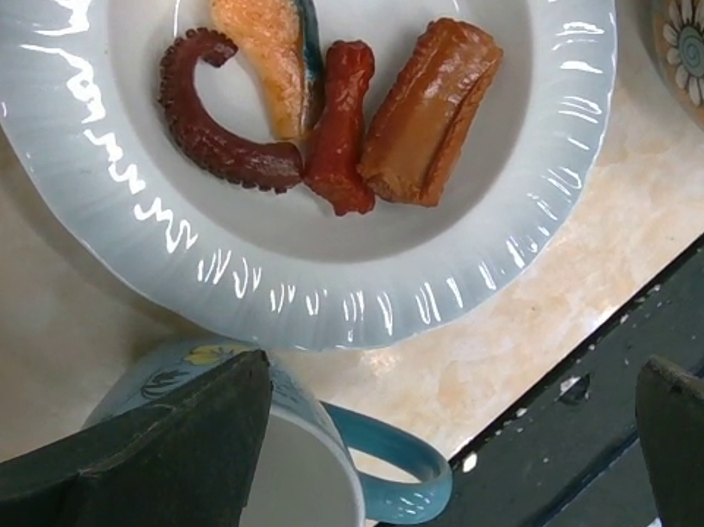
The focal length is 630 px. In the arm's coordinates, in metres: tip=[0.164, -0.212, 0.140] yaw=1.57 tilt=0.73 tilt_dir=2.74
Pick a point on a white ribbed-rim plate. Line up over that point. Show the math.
White ribbed-rim plate: pixel (291, 277)
Where the gripper would land: (361, 294)
Error right in the picture ≈ -0.025 m
Error up in the picture ≈ 0.008 m
Picture right, in the arm's axes = (cos(yaw), sin(yaw)) = (cos(1.57), sin(1.57)) = (0.001, 1.000)
Picture up, in the arm's axes = (-sin(yaw), cos(yaw)) = (-1.000, 0.001)
Move = error right × picture right + error up × picture up = -0.025 × (0.001, 1.000) + 0.008 × (-1.000, 0.001) = (-0.008, -0.025) m
New position = tip + move = (0.164, -0.212) + (-0.008, -0.025) = (0.156, -0.237) m
Distance to move = √((-0.008)² + (-0.025)²) = 0.026 m
Already lined up (within 0.02 m)? 0.026 ≥ 0.02, so no
